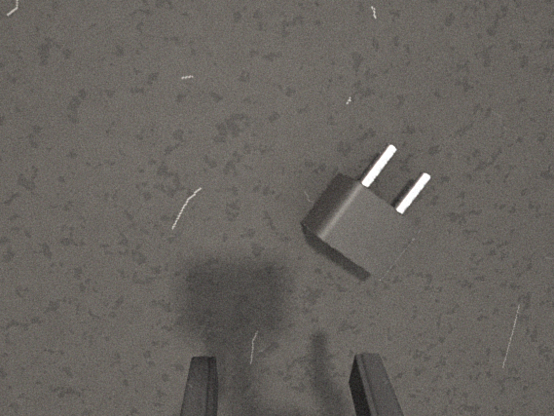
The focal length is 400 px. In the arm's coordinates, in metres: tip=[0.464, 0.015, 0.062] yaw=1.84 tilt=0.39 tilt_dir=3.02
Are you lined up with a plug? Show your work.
Plug: at (365, 218)
Spot straight below the gripper: (250, 283)
Gap right in the image ≈ 0.040 m
Gap up in the image ≈ 0.032 m
Image right, in the arm's axes = (cos(yaw), sin(yaw)) = (cos(1.84), sin(1.84)) = (-0.266, 0.964)
Image up, in the arm's axes = (-sin(yaw), cos(yaw)) = (-0.964, -0.266)
Move = gap right × image right + gap up × image up = 0.040 × (-0.266, 0.964) + 0.032 × (-0.964, -0.266) = (-0.041, 0.030) m
Goal = tip + move = (0.464, 0.015) + (-0.041, 0.030) = (0.423, 0.045) m
Length of the move = √((-0.041)² + 0.030²) = 0.051 m
Lined up (within 0.02 m)? 0.051 ≥ 0.02, so no
